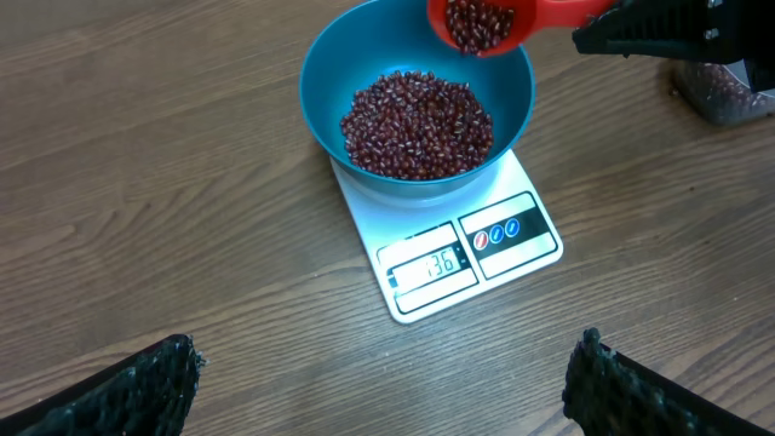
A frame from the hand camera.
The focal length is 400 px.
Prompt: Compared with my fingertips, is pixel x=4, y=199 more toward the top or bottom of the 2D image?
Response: top

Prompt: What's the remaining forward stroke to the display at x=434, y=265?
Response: roughly 19.7 centimetres

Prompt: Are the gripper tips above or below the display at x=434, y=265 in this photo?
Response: below

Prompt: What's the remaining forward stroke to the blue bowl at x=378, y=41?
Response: roughly 29.7 centimetres

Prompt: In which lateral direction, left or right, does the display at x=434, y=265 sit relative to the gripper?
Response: right

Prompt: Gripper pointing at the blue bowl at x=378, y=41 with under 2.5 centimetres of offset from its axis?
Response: no

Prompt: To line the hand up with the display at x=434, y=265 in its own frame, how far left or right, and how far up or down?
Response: right by 3.7 centimetres and down by 10.1 centimetres

